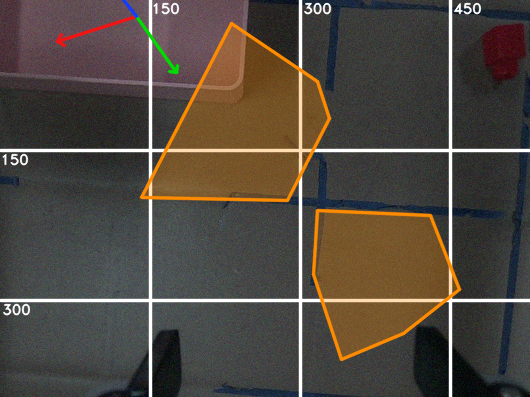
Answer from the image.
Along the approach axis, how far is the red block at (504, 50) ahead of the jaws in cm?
approximately 29.2 cm
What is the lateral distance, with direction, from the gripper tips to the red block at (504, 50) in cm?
25.4 cm to the right
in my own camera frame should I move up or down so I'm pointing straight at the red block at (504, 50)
up
